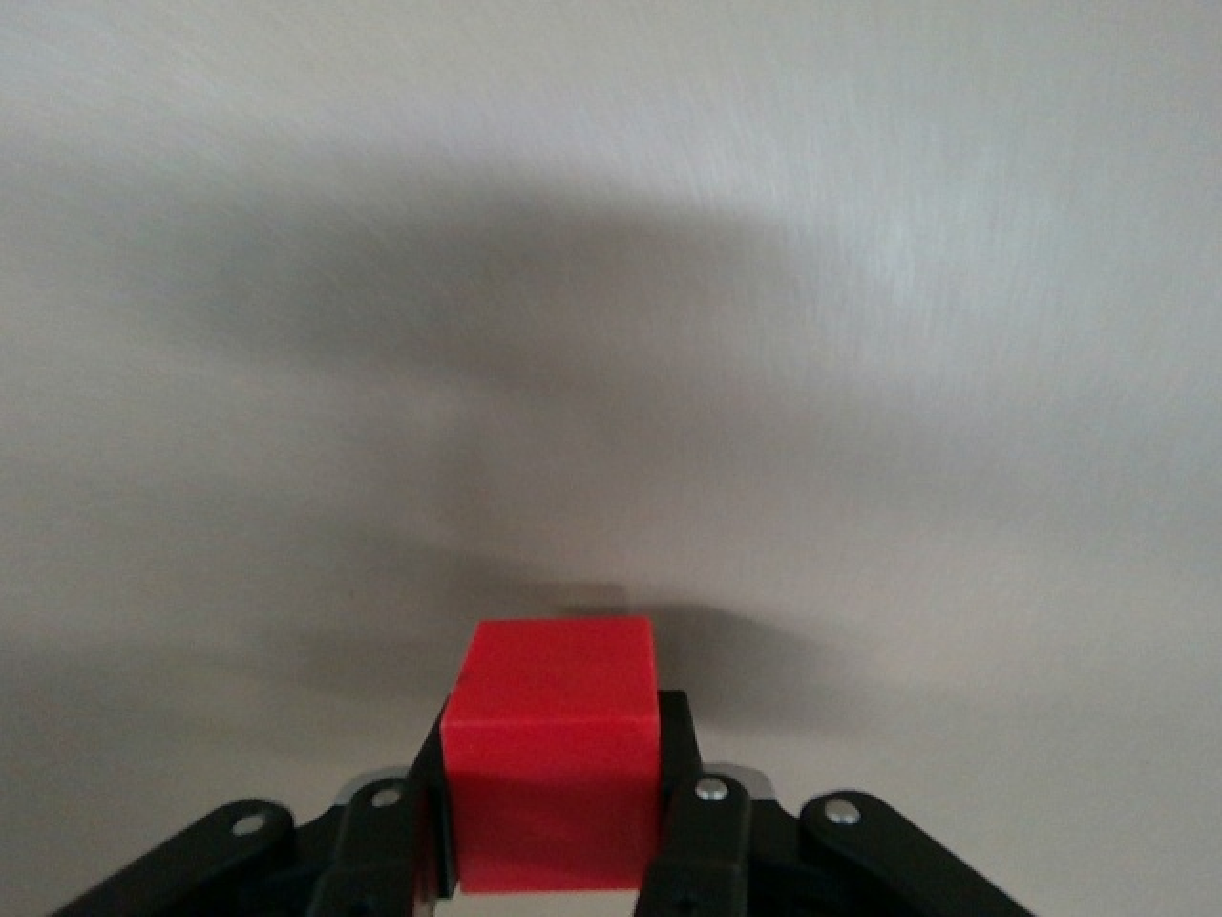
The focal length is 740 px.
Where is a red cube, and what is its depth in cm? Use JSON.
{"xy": [548, 721], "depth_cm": 11.9}
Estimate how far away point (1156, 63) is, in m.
0.130
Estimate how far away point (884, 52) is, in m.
0.132
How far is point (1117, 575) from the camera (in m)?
0.157
